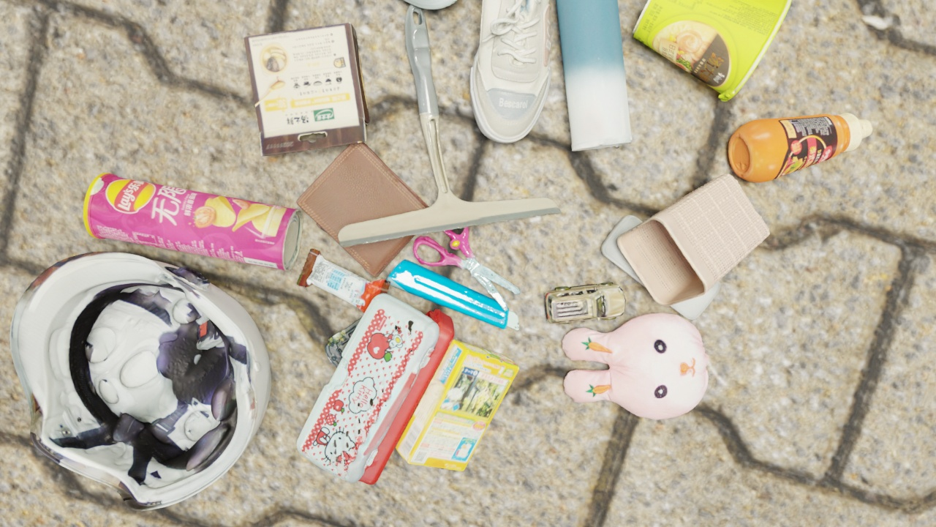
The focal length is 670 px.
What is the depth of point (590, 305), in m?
0.73
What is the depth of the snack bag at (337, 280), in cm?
74.1
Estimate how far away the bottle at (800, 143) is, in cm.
71.4
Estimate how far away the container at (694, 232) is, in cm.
69.4
